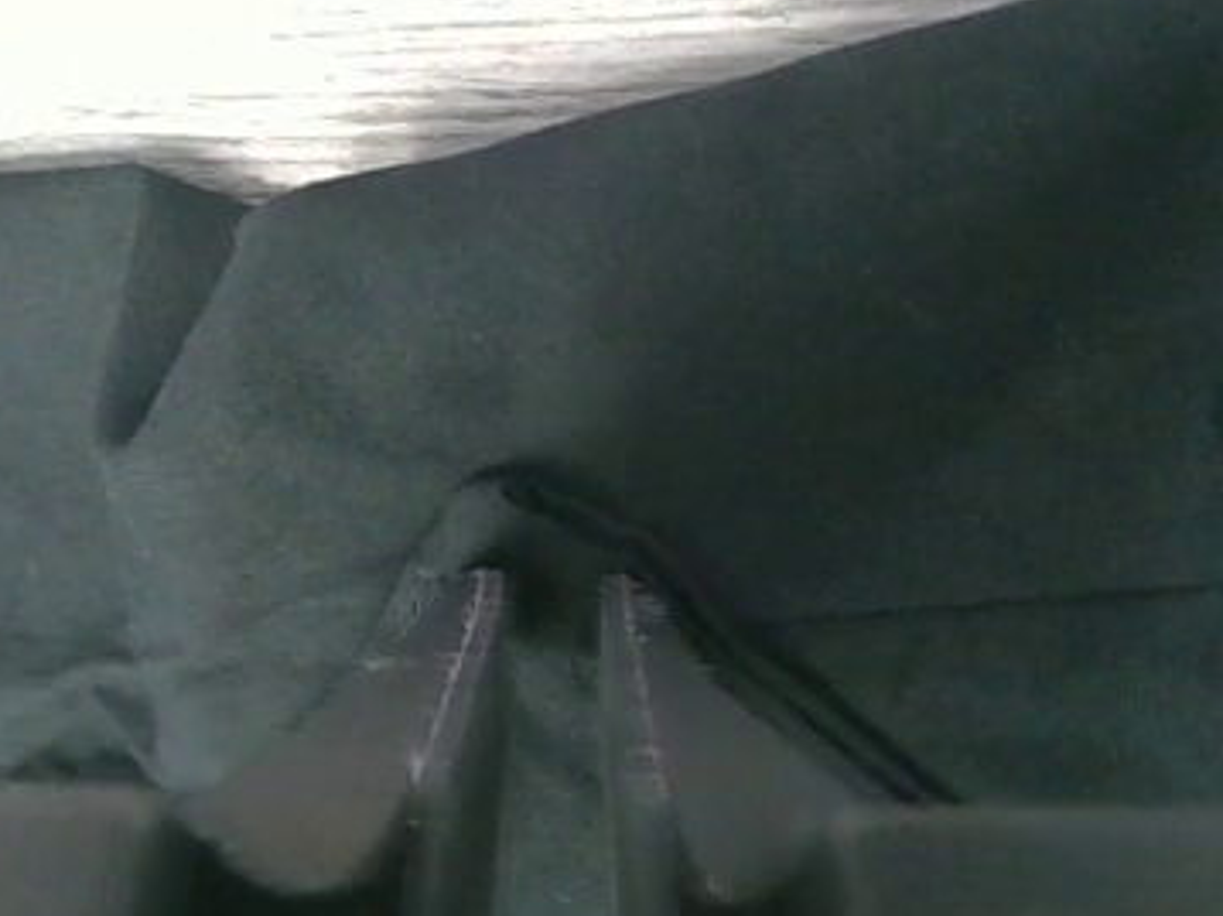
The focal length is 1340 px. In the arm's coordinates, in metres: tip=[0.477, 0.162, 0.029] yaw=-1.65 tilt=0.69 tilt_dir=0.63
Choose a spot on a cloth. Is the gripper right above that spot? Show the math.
Cloth: pixel (1111, 387)
Spot straight below the gripper: (557, 591)
Gap right in the picture ≈ 0.054 m
Gap up in the picture ≈ 0.030 m
Picture right, in the arm's axes = (cos(yaw), sin(yaw)) = (cos(-1.65), sin(-1.65)) = (-0.079, -0.997)
Picture up, in the arm's axes = (-sin(yaw), cos(yaw)) = (0.997, -0.079)
Move = gap right · picture right + gap up · picture up = 0.054 · (-0.079, -0.997) + 0.030 · (0.997, -0.079) = (0.026, -0.056) m
New position = tip + move = (0.477, 0.162) + (0.026, -0.056) = (0.503, 0.106) m
Distance to move = √(0.026² + (-0.056)²) = 0.062 m
Lined up (within 0.02 m)? 0.062 ≥ 0.02, so no
